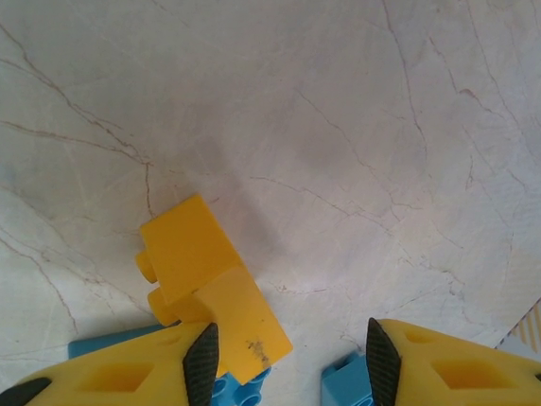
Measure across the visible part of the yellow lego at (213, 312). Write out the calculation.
Actual span ≈ 5.2 cm
Endpoints: (154, 219), (255, 376)
Span in the image = √((255 − 154)² + (376 − 219)²) = 187 px
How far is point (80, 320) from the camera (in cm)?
10.9
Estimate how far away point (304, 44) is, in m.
0.10
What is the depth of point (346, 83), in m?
0.11
